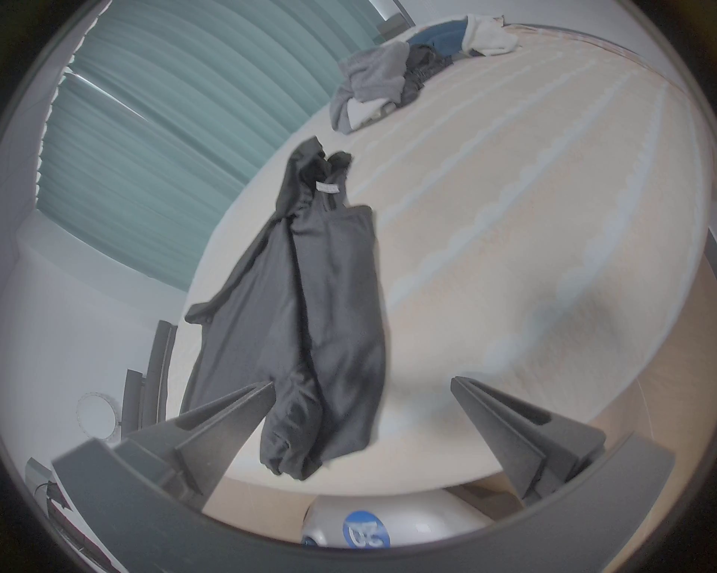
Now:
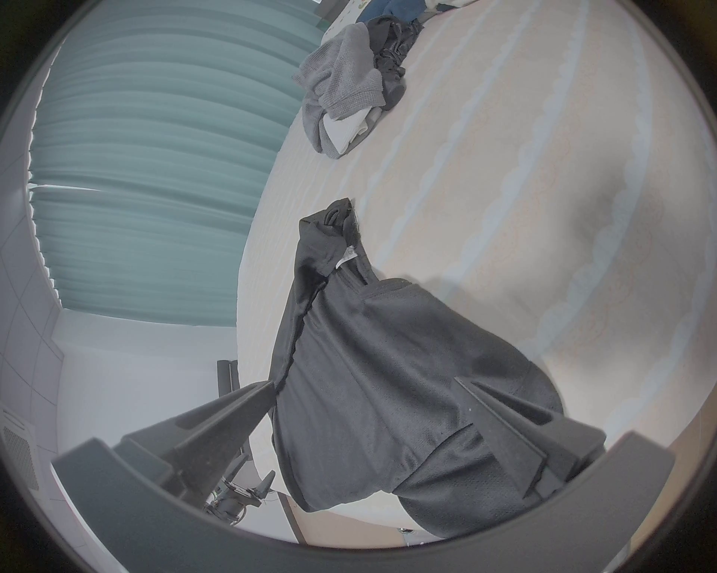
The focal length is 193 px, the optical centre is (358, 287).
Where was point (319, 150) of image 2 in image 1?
[335, 127]
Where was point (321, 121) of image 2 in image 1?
[346, 103]
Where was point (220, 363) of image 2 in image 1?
[161, 323]
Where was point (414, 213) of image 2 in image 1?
[394, 163]
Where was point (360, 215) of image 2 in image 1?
[352, 167]
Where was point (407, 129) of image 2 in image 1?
[408, 119]
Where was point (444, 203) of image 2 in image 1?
[418, 156]
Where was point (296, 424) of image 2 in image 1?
[222, 358]
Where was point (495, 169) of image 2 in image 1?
[459, 140]
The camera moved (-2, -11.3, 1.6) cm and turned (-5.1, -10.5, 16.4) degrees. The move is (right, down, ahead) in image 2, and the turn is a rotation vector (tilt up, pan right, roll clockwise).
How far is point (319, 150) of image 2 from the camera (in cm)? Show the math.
Same point in image 1: (335, 127)
Lens distortion: too large to triangulate
Depth by eye ~ 35.6 cm
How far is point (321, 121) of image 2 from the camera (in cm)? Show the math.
Same point in image 1: (346, 103)
Lens distortion: too large to triangulate
Depth by eye ~ 28.3 cm
